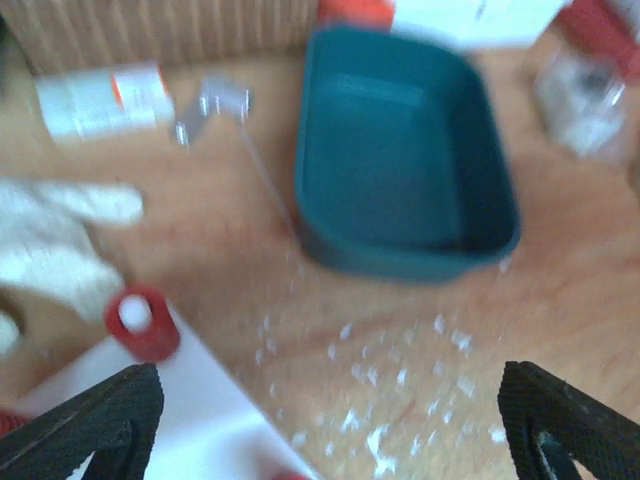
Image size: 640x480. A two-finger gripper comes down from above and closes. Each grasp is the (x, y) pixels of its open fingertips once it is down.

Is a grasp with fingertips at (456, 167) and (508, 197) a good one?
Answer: Yes

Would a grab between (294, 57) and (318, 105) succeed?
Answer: No

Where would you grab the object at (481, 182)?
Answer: [[274, 127], [324, 138]]

